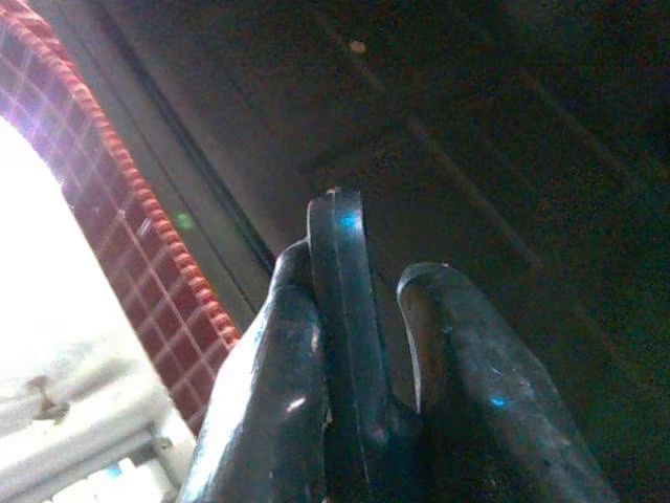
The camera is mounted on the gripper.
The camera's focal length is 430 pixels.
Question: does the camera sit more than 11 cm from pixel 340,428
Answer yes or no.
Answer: No

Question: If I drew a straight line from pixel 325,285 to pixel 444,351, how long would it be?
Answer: Straight-line distance, pixel 325,285 to pixel 444,351: 2.2 cm.

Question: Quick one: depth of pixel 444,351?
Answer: The camera depth at pixel 444,351 is 6.6 cm.

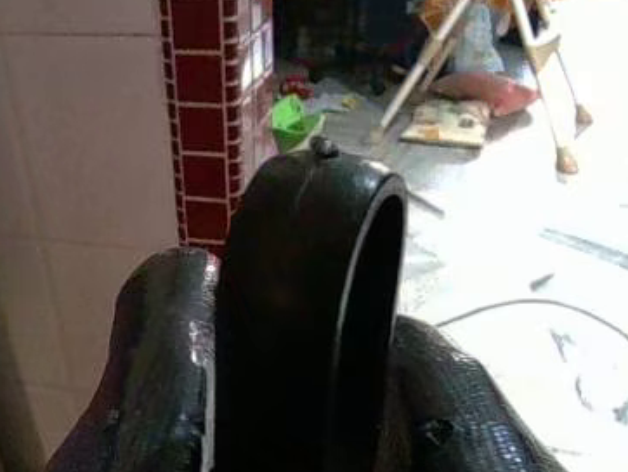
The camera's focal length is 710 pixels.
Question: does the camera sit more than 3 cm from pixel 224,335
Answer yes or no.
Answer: Yes

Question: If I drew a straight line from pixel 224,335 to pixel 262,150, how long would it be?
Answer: Straight-line distance, pixel 224,335 to pixel 262,150: 76.6 cm.

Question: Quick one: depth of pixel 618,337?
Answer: The camera depth at pixel 618,337 is 148.4 cm.

